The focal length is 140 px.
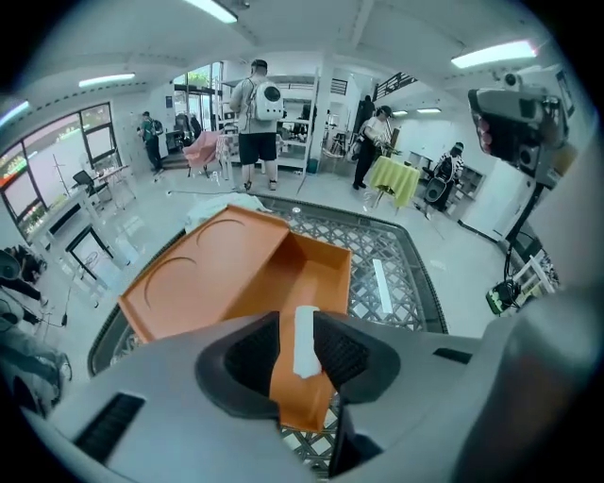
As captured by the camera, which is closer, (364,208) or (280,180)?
(364,208)

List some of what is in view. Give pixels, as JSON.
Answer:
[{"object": "small white strip", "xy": [304, 339]}, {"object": "box", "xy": [217, 279]}]

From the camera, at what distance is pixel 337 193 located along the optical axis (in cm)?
222.8

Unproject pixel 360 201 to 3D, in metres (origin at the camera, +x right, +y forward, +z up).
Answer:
(0.984, 2.133, 0.645)

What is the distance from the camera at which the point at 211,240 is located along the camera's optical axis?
204 mm

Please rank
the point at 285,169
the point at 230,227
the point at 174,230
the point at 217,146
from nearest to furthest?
the point at 230,227 < the point at 174,230 < the point at 217,146 < the point at 285,169

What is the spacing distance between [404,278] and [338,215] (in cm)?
25.0

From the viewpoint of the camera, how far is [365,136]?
188.6cm

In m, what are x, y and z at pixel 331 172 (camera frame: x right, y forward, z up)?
(0.791, 3.156, 1.661)

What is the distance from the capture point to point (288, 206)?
439mm

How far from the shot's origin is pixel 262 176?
8.010 feet

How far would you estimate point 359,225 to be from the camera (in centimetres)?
39.4

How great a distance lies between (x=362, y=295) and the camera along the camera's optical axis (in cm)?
24.4

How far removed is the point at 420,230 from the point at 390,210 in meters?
0.559

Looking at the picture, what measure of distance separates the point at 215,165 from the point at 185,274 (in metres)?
3.853

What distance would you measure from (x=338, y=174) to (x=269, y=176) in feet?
6.277

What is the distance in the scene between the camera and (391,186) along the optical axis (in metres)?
1.600

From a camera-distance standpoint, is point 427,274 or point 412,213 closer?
point 427,274
